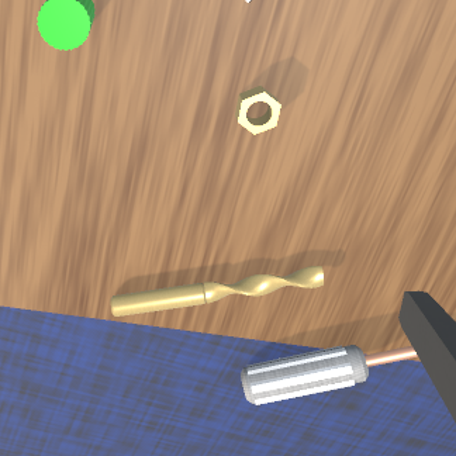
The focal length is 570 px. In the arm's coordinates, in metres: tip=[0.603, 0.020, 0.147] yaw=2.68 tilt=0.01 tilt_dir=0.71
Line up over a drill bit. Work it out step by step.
Drill bit: pixel (211, 292)
Spot straight below the gripper: (154, 80)
Error right in the picture ≈ 0.031 m
Error up in the picture ≈ -0.127 m
Picture right, in the arm's axes = (cos(yaw), sin(yaw)) = (cos(2.68), sin(2.68)) = (-0.895, 0.445)
Picture up, in the arm's axes = (-sin(yaw), cos(yaw)) = (-0.445, -0.895)
Move = error right * picture right + error up * picture up = 0.031 * (-0.895, 0.445) + (-0.127) * (-0.445, -0.895) = (0.029, 0.127) m
New position = tip + move = (0.603, 0.020) + (0.029, 0.127) = (0.632, 0.147) m
Distance to move = sqrt(0.029^2 + 0.127^2) = 0.130 m
Lined up already (within 0.02 m)? 0.130 >= 0.02, so no
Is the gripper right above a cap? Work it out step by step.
Cap: pixel (66, 17)
Spot straight below the gripper: (154, 80)
Error right in the picture ≈ -0.036 m
Error up in the picture ≈ 0.037 m
Picture right, in the arm's axes = (cos(yaw), sin(yaw)) = (cos(2.68), sin(2.68)) = (-0.895, 0.445)
Picture up, in the arm's axes = (-sin(yaw), cos(yaw)) = (-0.445, -0.895)
Move = error right * picture right + error up * picture up = -0.036 * (-0.895, 0.445) + 0.037 * (-0.445, -0.895) = (0.016, -0.049) m
New position = tip + move = (0.603, 0.020) + (0.016, -0.049) = (0.619, -0.029) m
Distance to move = sqrt(0.016^2 + (-0.049)^2) = 0.052 m
Lined up (within 0.02 m)? 0.052 >= 0.02, so no
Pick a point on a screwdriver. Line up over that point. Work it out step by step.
Screwdriver: pixel (313, 372)
Spot straight below the gripper: (154, 80)
Error right in the picture ≈ 0.094 m
Error up in the picture ≈ -0.181 m
Picture right, in the arm's axes = (cos(yaw), sin(yaw)) = (cos(2.68), sin(2.68)) = (-0.895, 0.445)
Picture up, in the arm's axes = (-sin(yaw), cos(yaw)) = (-0.445, -0.895)
Move = error right * picture right + error up * picture up = 0.094 * (-0.895, 0.445) + (-0.181) * (-0.445, -0.895) = (-0.004, 0.204) m
New position = tip + move = (0.603, 0.020) + (-0.004, 0.204) = (0.599, 0.224) m
Distance to move = sqrt((-0.004)^2 + 0.204^2) = 0.204 m
Lined up already (within 0.02 m)? 0.204 >= 0.02, so no
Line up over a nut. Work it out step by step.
Nut: pixel (263, 120)
Spot straight below the gripper: (154, 80)
Error right in the picture ≈ 0.054 m
Error up in the picture ≈ -0.021 m
Picture right, in the arm's axes = (cos(yaw), sin(yaw)) = (cos(2.68), sin(2.68)) = (-0.895, 0.445)
Picture up, in the arm's axes = (-sin(yaw), cos(yaw)) = (-0.445, -0.895)
Move = error right * picture right + error up * picture up = 0.054 * (-0.895, 0.445) + (-0.021) * (-0.445, -0.895) = (-0.039, 0.043) m
New position = tip + move = (0.603, 0.020) + (-0.039, 0.043) = (0.564, 0.063) m
Distance to move = sqrt((-0.039)^2 + 0.043^2) = 0.058 m
Lined up already (within 0.02 m)? 0.058 >= 0.02, so no
